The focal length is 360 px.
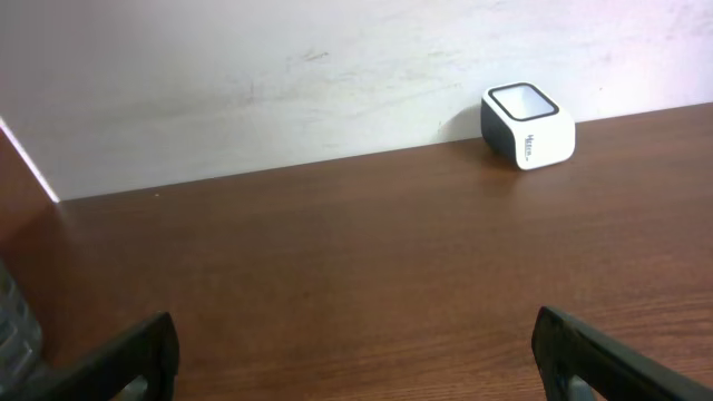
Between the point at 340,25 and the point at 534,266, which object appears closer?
the point at 534,266

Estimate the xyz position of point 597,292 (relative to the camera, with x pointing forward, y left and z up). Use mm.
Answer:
(304, -203, -78)

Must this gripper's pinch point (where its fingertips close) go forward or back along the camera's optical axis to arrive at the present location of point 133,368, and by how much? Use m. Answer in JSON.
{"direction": "back", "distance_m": 0.017}

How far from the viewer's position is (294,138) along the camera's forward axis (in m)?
0.608

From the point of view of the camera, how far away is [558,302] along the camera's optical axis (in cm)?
30.1

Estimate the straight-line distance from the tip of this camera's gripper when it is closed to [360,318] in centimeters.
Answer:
23.2

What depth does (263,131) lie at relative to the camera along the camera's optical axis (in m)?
0.600

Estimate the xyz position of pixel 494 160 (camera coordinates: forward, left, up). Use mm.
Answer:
(534, -201, 59)

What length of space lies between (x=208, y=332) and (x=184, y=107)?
0.394 metres

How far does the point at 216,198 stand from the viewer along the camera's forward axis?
55.3 centimetres

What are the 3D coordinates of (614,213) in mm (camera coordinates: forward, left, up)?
(390, -279, -13)

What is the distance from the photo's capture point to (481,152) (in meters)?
0.565

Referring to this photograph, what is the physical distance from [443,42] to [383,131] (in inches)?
6.43

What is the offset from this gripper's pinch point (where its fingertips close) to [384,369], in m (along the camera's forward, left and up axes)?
(0.176, -0.021, -0.093)

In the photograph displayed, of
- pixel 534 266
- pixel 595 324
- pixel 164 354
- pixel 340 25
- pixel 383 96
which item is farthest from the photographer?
pixel 383 96

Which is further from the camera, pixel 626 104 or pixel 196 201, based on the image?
pixel 626 104

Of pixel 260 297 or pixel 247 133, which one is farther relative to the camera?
pixel 247 133

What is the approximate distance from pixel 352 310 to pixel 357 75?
0.375 metres

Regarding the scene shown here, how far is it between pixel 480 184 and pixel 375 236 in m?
0.168

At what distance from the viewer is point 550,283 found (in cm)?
31.9

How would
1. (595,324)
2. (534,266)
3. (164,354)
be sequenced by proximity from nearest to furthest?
(164,354) → (595,324) → (534,266)

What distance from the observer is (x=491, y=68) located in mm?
562

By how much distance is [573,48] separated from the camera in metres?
0.551

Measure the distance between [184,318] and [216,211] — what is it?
0.674 feet

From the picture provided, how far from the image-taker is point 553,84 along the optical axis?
578mm

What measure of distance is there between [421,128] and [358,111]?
0.111 meters

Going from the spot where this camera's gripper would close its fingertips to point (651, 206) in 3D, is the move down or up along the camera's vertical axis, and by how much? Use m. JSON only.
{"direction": "up", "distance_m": 0.028}
